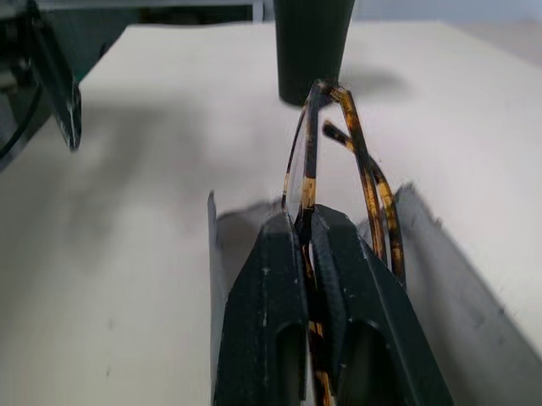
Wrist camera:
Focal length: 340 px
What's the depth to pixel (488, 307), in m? Roughly 0.157 meters.
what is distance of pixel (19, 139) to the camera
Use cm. Roughly 28.5 centimeters.
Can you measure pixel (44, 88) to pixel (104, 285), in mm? Roughly 104 millimeters.
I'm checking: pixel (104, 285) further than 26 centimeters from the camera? No.
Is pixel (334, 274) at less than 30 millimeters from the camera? No.
